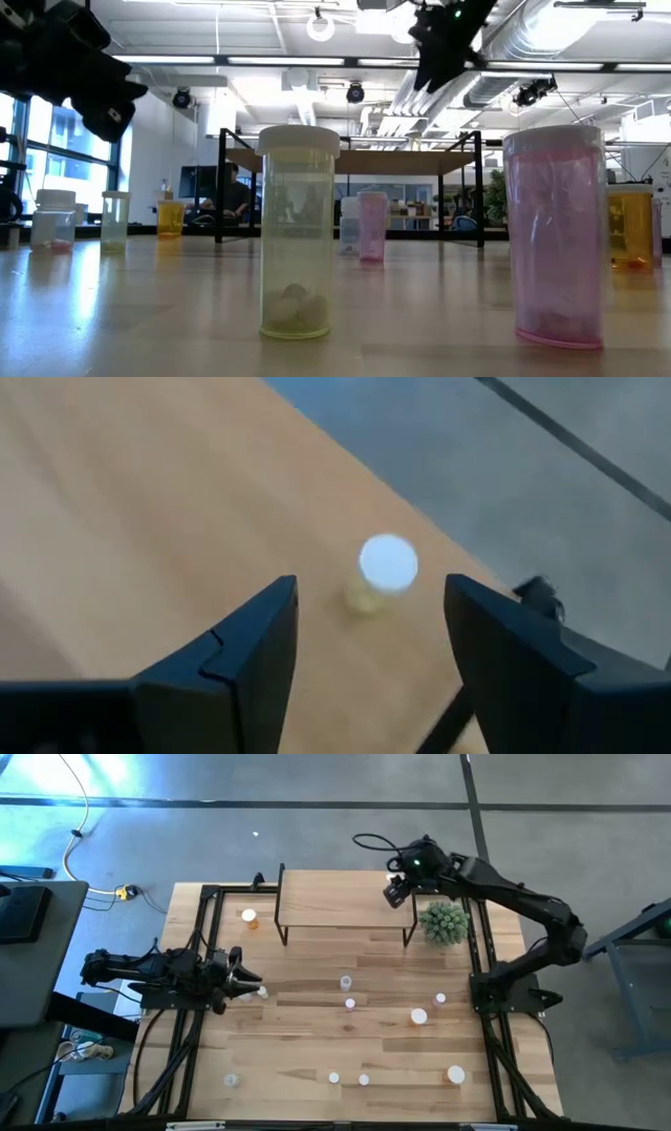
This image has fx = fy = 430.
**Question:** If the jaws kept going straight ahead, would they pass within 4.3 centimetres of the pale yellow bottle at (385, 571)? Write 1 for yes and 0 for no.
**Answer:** 1

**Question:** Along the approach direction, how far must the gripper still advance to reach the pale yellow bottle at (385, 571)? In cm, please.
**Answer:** Roughly 7.2 centimetres

